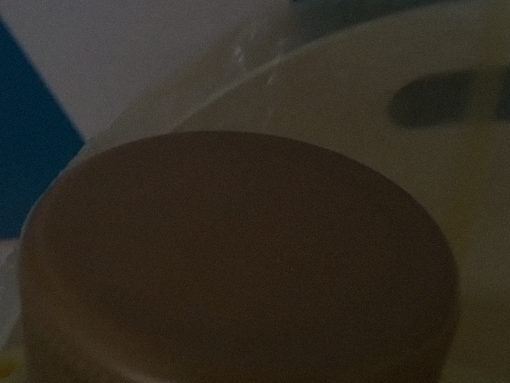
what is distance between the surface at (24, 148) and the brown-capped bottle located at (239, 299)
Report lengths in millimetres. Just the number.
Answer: 272
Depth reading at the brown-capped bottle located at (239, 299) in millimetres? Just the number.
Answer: 55
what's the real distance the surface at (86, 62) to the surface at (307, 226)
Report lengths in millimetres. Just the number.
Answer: 205
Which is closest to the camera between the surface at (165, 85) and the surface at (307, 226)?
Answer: surface at (307, 226)
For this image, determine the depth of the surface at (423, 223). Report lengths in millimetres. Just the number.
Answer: 70
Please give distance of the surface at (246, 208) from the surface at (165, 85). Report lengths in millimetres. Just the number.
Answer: 200
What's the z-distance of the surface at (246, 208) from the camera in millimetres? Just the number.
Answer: 67
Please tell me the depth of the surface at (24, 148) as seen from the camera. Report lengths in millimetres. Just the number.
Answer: 292
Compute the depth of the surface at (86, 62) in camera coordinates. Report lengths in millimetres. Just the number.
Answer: 241
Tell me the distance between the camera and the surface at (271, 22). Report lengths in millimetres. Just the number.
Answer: 226
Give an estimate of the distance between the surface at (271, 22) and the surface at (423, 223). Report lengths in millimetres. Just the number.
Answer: 174
